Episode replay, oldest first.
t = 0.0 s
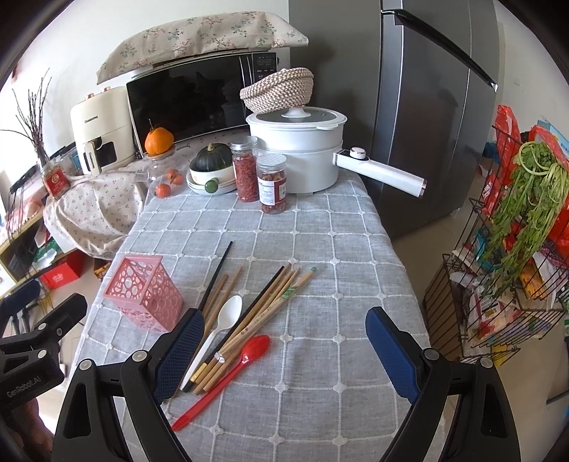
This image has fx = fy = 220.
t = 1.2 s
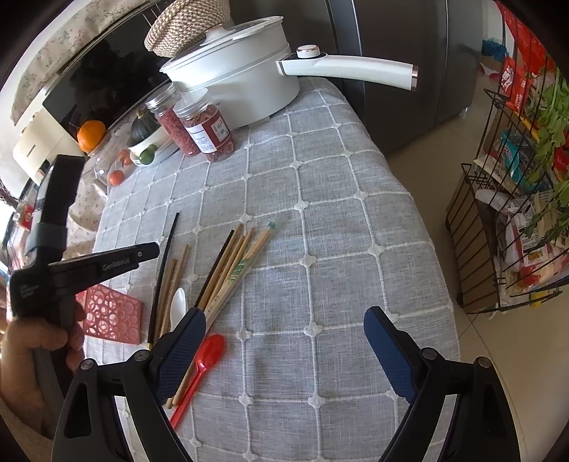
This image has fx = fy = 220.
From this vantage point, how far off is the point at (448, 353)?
0.144 m
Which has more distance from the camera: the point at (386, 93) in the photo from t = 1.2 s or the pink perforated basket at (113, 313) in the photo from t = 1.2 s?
the point at (386, 93) in the photo from t = 1.2 s
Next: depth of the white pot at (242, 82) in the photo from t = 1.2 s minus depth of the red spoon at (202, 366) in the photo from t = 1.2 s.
0.060 m
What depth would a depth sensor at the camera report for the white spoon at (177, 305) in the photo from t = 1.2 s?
0.234 m
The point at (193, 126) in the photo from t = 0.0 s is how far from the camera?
0.533 m
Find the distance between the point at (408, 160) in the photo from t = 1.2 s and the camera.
0.592 m
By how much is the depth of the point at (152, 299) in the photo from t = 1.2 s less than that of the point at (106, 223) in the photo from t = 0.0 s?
0.297 m
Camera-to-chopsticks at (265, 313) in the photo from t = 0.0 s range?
0.294 m
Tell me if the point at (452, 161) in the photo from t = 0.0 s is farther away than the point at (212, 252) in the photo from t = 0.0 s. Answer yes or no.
yes
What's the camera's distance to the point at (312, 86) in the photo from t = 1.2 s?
0.354 m
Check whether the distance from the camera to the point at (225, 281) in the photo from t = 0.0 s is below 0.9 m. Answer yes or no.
yes
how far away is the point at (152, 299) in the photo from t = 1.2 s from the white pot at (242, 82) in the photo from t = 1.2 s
0.342 m
